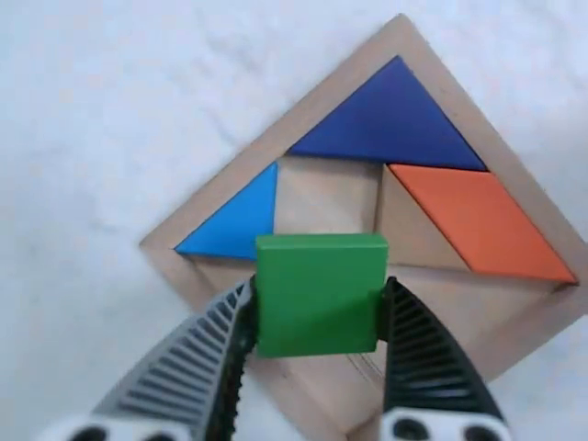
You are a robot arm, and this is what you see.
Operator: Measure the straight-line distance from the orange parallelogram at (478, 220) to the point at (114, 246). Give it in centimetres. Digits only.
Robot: 13.4
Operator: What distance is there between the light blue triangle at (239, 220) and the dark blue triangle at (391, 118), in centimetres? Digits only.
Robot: 6.3
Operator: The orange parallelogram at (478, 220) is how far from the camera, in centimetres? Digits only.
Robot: 14.2
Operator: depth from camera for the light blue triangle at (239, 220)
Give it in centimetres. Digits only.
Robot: 14.9
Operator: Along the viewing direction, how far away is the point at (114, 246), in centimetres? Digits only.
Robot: 16.1
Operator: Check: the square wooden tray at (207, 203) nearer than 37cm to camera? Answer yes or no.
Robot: Yes
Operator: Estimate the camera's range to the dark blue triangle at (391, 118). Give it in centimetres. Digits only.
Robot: 13.9
